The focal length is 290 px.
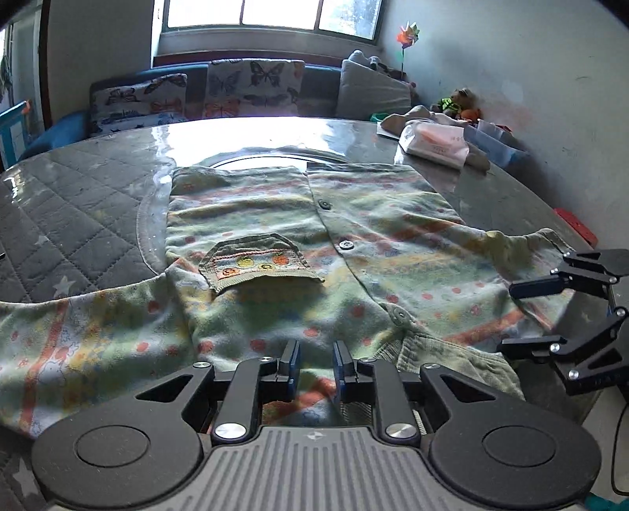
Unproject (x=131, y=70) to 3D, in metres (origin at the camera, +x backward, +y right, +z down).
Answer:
(-1.232, -1.189, -1.319)

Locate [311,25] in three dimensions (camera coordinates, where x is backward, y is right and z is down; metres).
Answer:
(-2.000, -0.052, -2.369)

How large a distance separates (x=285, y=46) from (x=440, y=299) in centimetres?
272.4

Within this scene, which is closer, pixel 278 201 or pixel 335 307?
pixel 335 307

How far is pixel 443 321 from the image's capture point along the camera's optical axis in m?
0.20

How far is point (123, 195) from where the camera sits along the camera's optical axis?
0.914 ft

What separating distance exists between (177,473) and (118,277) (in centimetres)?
20.5

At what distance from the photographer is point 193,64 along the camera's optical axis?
1.38 metres

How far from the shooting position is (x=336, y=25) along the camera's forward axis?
2074 mm

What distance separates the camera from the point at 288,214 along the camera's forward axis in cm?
29.2

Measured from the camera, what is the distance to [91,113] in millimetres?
1125

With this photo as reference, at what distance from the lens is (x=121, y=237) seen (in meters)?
0.23

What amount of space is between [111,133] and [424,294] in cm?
168.2

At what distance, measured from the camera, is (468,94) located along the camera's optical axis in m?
1.61

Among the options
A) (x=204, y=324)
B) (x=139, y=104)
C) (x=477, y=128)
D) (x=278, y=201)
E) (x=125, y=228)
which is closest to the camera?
(x=204, y=324)

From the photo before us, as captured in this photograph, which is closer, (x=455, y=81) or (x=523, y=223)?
(x=523, y=223)

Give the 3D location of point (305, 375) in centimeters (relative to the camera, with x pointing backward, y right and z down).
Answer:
(-15.7, -0.6, 5.5)

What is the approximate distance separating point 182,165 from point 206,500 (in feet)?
1.30

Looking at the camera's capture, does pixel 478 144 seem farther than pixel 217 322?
Yes

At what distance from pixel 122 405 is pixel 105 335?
129 millimetres

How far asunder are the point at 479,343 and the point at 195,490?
21.2 centimetres

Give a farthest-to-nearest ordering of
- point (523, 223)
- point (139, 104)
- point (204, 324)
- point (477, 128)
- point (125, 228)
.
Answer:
point (477, 128) > point (139, 104) > point (523, 223) > point (125, 228) > point (204, 324)

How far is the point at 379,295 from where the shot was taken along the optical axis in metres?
0.21
